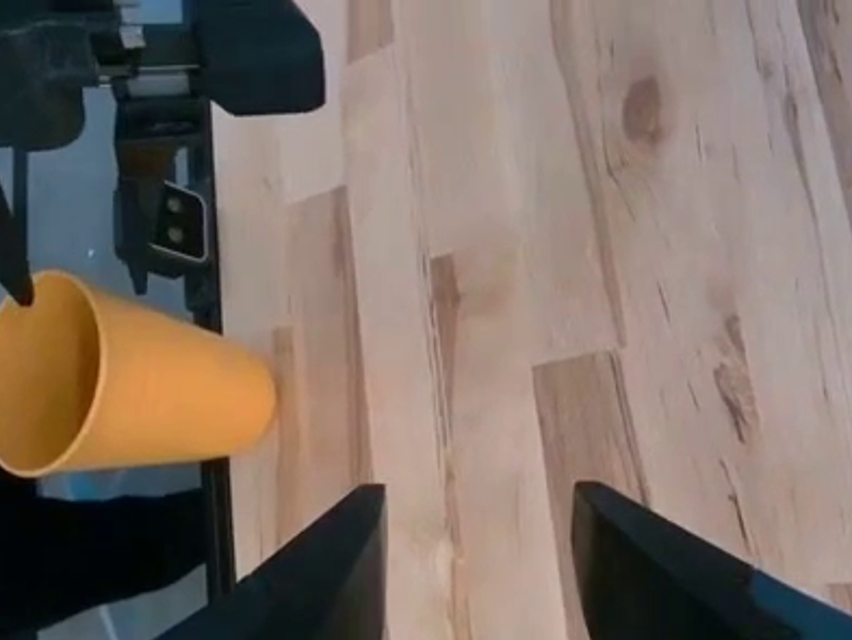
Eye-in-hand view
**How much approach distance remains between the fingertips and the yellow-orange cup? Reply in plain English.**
0.163 metres forward.

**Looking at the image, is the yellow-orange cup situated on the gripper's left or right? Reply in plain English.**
That's left.

